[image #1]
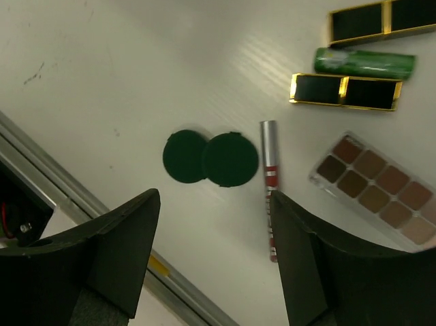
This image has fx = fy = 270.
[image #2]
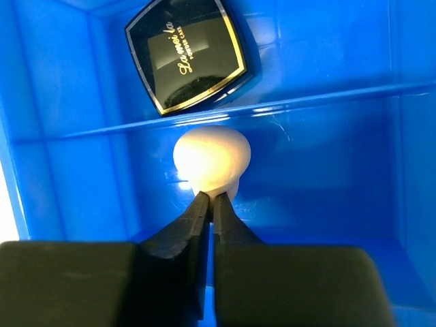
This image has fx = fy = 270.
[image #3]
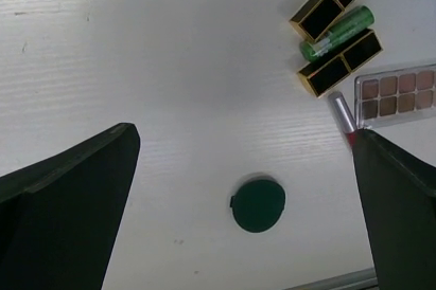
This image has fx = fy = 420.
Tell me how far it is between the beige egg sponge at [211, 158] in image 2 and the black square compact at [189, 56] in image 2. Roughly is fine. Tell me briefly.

Roughly 62mm in a straight line.

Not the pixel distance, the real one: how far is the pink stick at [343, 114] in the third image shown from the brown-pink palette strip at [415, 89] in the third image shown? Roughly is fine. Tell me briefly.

Somewhere around 81mm.

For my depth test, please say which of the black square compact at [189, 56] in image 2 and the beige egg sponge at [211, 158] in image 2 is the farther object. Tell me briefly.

the black square compact

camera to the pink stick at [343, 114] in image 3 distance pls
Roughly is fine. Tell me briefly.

It's 390mm away.

